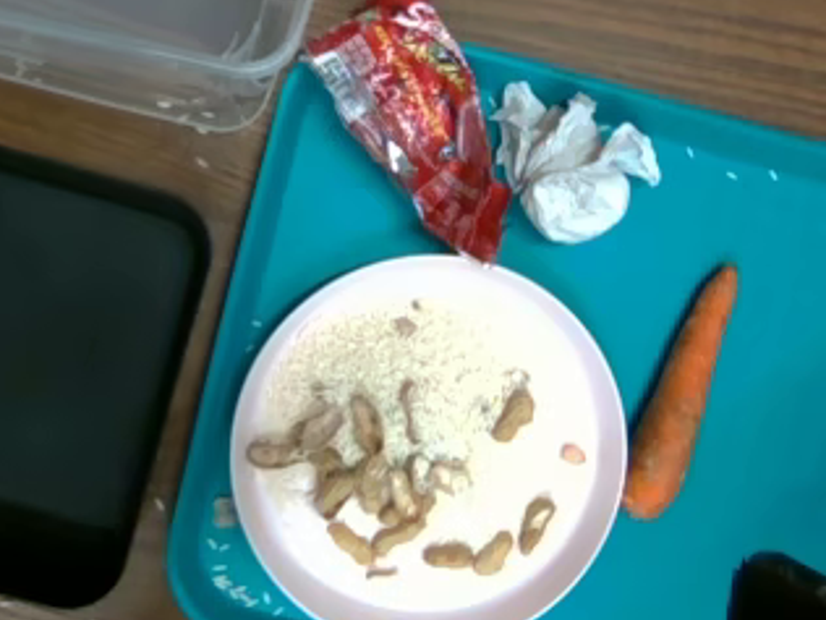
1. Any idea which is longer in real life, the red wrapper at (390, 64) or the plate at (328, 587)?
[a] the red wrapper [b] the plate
b
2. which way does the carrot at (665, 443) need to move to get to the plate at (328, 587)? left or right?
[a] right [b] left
b
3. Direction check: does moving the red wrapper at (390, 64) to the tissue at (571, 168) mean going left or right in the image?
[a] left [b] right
b
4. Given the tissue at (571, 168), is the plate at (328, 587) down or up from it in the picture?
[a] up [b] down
b
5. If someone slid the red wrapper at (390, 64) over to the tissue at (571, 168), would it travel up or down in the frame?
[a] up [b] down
b
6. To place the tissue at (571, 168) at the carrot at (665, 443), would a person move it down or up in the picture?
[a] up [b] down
b
